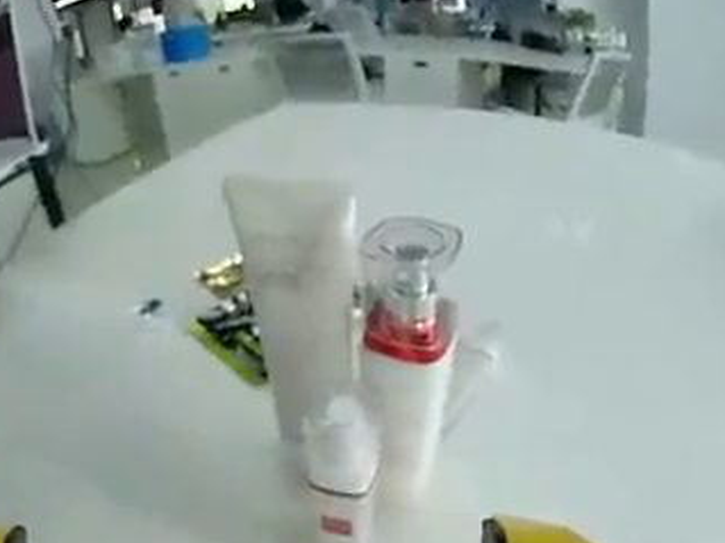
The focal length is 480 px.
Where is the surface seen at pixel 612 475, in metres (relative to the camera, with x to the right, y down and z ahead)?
(0.176, 0.128, 0.273)

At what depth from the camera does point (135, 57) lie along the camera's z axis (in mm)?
3030

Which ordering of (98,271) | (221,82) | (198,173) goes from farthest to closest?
(221,82) > (198,173) > (98,271)

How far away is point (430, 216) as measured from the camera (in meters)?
0.600

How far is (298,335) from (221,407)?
0.473 ft

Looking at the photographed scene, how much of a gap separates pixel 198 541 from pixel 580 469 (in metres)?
0.248

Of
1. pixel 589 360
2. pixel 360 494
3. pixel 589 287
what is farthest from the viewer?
pixel 589 287

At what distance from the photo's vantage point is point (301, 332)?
0.229 metres

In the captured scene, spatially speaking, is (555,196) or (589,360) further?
(555,196)

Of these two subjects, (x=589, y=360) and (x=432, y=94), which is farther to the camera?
(x=432, y=94)

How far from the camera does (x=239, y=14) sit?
184.99 inches

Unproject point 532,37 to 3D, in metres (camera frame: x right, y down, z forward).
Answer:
(1.198, -1.540, 2.802)

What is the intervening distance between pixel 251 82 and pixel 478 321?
2493 millimetres

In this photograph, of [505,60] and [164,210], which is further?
[505,60]

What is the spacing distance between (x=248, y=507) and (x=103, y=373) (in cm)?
19.5

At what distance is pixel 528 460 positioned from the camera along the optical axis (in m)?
0.290

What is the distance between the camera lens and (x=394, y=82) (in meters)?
2.378

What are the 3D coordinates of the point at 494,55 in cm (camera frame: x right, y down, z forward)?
(77.2, -117.9, 241.0)

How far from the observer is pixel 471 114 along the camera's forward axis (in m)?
1.080

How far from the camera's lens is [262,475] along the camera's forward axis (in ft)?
0.929

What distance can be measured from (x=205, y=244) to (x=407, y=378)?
421 millimetres

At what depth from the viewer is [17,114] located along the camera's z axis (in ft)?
1.834

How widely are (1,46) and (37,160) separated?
0.197 m
